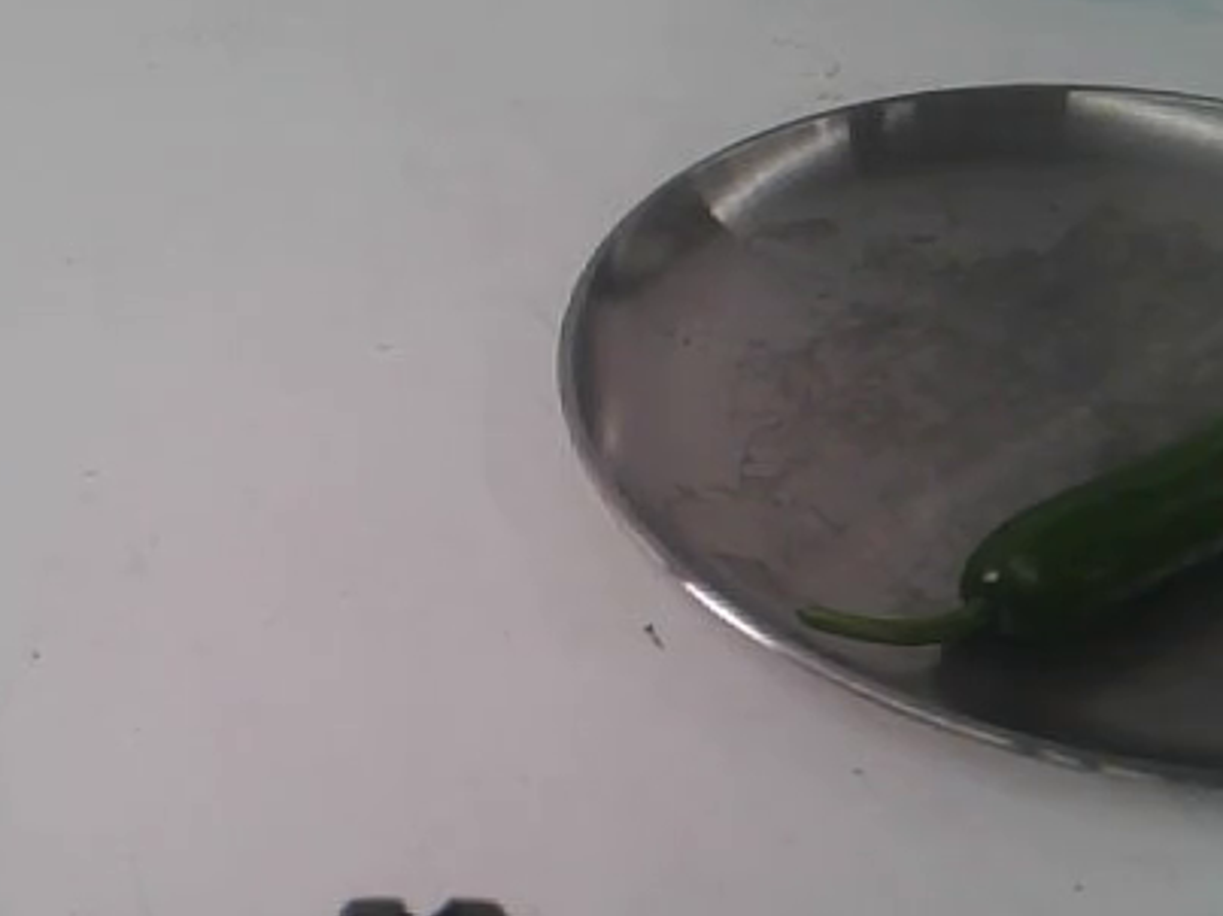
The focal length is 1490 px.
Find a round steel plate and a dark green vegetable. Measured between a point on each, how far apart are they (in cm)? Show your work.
Round steel plate: pixel (772, 283), depth ≈ 39.2 cm
Dark green vegetable: pixel (1136, 517), depth ≈ 29.4 cm
Gap across the image ≈ 8.2 cm
Depth gap = 39.2 - 29.4 = 9.8 cm
Straight-line distance = sqrt(gap across the image^2 + depth gap^2) = sqrt(8.2^2 + 9.8^2) = 12.8 cm
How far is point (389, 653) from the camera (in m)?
0.308
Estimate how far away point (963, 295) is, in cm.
38.2
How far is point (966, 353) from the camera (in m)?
0.367
